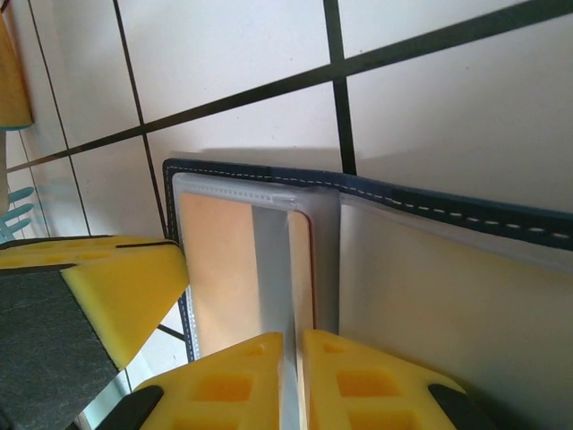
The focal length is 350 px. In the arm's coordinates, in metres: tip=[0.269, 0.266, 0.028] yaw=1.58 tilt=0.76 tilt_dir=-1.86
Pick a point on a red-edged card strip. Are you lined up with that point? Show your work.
Red-edged card strip: pixel (303, 269)
Spot straight below the gripper: (299, 345)
Error right in the image ≈ 0.002 m
Error up in the image ≈ 0.022 m
Image right, in the arm's axes = (cos(yaw), sin(yaw)) = (cos(1.58), sin(1.58)) = (-0.009, 1.000)
Image up, in the arm's axes = (-sin(yaw), cos(yaw)) = (-1.000, -0.009)
Move = error right × image right + error up × image up = 0.002 × (-0.009, 1.000) + 0.022 × (-1.000, -0.009) = (-0.022, 0.002) m
Goal = tip + move = (0.269, 0.266) + (-0.022, 0.002) = (0.247, 0.268) m
Distance to move = √((-0.022)² + 0.002²) = 0.022 m
Lined up (within 0.02 m)? 0.022 ≥ 0.02, so no
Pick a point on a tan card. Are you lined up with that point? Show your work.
Tan card: pixel (215, 269)
Spot straight below the gripper: (299, 345)
Error right in the image ≈ -0.037 m
Error up in the image ≈ 0.011 m
Image right, in the arm's axes = (cos(yaw), sin(yaw)) = (cos(1.58), sin(1.58)) = (-0.009, 1.000)
Image up, in the arm's axes = (-sin(yaw), cos(yaw)) = (-1.000, -0.009)
Move = error right × image right + error up × image up = -0.037 × (-0.009, 1.000) + 0.011 × (-1.000, -0.009) = (-0.011, -0.037) m
Goal = tip + move = (0.269, 0.266) + (-0.011, -0.037) = (0.258, 0.229) m
Distance to move = √((-0.011)² + (-0.037)²) = 0.039 m
Lined up (within 0.02 m)? 0.039 ≥ 0.02, so no
